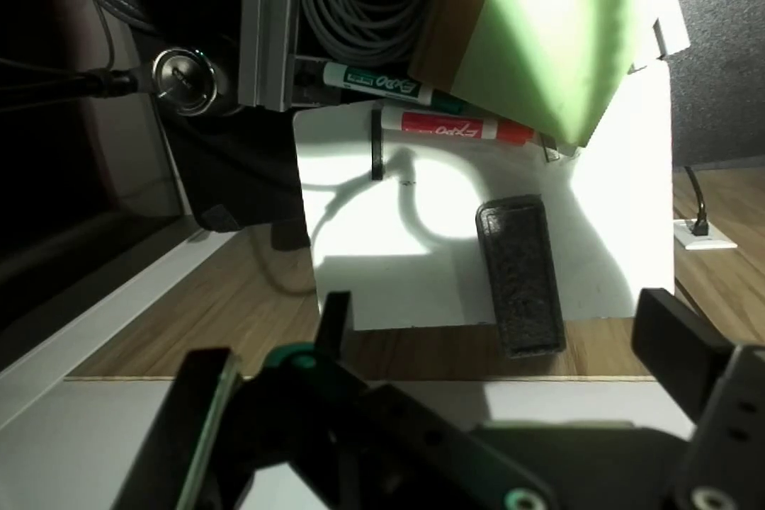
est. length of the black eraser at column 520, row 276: 0.136 m
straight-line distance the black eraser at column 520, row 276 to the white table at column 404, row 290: 0.105 m
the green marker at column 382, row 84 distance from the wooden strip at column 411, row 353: 0.424 m
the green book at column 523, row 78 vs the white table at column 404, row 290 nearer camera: the green book
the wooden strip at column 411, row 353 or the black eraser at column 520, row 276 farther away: the wooden strip
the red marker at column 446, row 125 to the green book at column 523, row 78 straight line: 0.072 m
